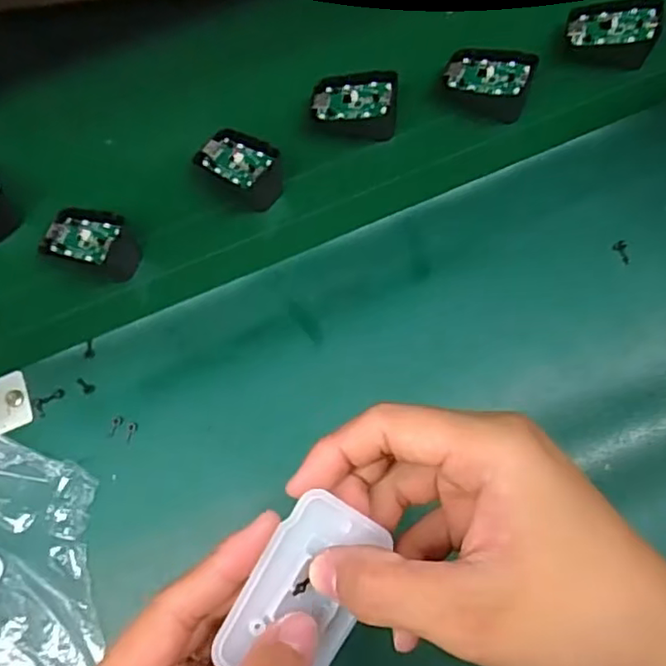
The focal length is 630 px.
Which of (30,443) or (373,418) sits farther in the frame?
(30,443)

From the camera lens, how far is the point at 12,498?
1.377 ft

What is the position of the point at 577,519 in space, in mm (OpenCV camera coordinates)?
(76, 58, 197)

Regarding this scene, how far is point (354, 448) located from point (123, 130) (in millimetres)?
421

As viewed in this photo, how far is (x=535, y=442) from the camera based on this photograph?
0.676 feet

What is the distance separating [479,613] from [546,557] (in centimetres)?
2.7

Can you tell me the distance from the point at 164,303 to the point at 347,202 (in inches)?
6.23

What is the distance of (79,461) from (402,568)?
29.1 centimetres

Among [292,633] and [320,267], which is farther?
[320,267]

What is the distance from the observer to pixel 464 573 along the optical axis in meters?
0.199

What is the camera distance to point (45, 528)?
413 mm

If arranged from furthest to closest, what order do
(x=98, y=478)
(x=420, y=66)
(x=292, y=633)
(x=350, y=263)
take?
(x=420, y=66) → (x=350, y=263) → (x=98, y=478) → (x=292, y=633)

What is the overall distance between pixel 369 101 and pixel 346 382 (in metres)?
0.220

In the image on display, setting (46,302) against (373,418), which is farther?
(46,302)

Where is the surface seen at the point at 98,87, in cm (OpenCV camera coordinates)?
(-20.9, -21.9, 56.2)

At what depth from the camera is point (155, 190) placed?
0.508 metres

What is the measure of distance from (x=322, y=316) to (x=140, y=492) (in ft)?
0.562

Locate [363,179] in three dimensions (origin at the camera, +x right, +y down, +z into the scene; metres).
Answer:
(0.024, -0.120, 0.493)

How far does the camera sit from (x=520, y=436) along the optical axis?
0.206 meters

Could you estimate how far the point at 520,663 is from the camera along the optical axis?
19.2 centimetres

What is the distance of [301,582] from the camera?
0.226m

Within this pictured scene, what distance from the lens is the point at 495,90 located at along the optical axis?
48.8 cm

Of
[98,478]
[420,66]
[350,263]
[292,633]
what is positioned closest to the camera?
[292,633]
